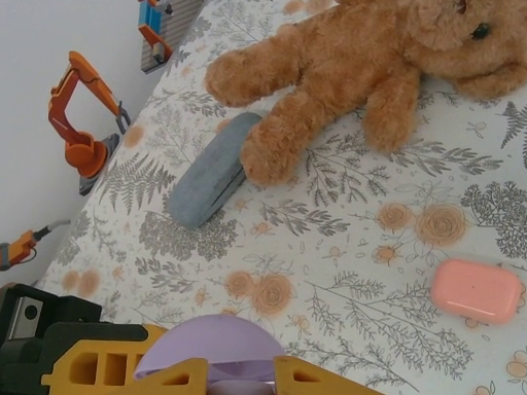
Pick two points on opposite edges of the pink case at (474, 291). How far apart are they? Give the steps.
True span ≈ 4.4 cm
Edge pixels: (468, 316), (483, 263)
Span in the image = √((483 - 468)² + (316 - 263)²) = 55 px
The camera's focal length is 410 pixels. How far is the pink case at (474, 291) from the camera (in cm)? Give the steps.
Depth = focal length · true span / span in the image = 410 · 4.4 / 55 = 32.8 cm
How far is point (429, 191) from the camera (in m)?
0.379
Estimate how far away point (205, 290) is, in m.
0.464
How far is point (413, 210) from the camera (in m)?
0.381
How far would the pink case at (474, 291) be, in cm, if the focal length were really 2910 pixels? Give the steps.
Depth = focal length · true span / span in the image = 2910 · 4.4 / 55 = 232.8 cm
